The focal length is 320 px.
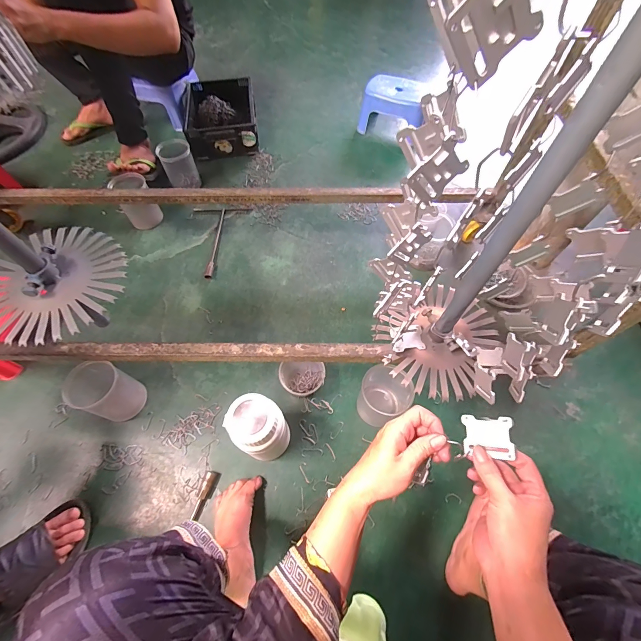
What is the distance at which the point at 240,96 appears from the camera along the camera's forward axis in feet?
4.34

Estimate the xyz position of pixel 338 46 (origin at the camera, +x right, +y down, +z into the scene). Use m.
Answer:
(0.100, -1.511, 1.770)

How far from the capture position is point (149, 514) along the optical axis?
64.6 cm

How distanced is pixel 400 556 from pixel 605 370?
66.6 cm

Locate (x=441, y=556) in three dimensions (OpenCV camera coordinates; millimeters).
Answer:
(230, 448, 609)

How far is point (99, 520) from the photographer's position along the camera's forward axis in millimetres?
636

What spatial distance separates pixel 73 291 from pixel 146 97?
4.058 ft

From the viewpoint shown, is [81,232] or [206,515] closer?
[81,232]

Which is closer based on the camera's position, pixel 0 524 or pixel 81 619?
pixel 81 619

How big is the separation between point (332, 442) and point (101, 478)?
49.4 centimetres

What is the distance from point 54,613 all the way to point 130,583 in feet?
0.17

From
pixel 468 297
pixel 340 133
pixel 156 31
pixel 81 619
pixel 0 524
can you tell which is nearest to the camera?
pixel 81 619

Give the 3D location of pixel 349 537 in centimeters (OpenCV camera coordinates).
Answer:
(2.9, 22.2, 32.9)

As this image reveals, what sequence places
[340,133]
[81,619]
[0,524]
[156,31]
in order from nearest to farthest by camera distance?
[81,619] → [0,524] → [156,31] → [340,133]

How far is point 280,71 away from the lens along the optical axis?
162.6 centimetres

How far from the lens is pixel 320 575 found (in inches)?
12.15

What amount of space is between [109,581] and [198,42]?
240.7cm

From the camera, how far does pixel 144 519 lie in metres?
0.64

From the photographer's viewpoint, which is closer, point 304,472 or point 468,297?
point 468,297

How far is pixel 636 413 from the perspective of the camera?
2.437 feet

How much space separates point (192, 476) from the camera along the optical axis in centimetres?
67.8

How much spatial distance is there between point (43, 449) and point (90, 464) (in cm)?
11.7

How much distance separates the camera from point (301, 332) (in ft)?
2.75
